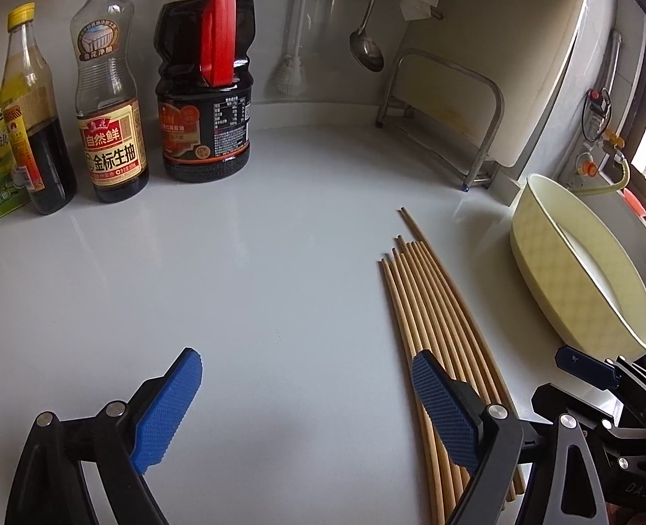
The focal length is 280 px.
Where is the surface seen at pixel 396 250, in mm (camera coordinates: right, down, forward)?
(67, -12, 251)

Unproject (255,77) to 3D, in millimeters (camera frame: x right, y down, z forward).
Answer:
(-92, -263, 331)

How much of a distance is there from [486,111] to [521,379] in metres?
0.327

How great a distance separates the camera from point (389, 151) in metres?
0.407

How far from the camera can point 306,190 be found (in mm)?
289

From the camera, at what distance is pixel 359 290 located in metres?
0.212

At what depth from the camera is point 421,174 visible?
0.373m

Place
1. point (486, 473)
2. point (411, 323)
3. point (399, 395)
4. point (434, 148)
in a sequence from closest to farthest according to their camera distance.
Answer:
point (486, 473), point (399, 395), point (411, 323), point (434, 148)

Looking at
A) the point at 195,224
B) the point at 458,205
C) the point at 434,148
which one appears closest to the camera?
the point at 195,224

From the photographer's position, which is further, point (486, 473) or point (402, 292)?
point (402, 292)

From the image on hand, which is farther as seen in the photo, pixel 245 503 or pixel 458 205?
pixel 458 205

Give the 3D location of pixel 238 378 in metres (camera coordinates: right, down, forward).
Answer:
(-0.049, 0.068, 0.151)

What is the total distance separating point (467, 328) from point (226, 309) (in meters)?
0.183

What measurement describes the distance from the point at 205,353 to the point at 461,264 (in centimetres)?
23.8

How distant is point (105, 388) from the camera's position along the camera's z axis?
0.122 meters

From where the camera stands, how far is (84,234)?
0.197 meters

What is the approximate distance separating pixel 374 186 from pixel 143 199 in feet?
0.843

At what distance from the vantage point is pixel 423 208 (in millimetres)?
312

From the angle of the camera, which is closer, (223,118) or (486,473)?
(486,473)

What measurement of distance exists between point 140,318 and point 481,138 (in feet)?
1.424

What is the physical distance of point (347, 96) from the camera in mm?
422

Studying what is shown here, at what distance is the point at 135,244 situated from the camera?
0.660 ft

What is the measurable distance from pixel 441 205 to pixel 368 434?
279 mm
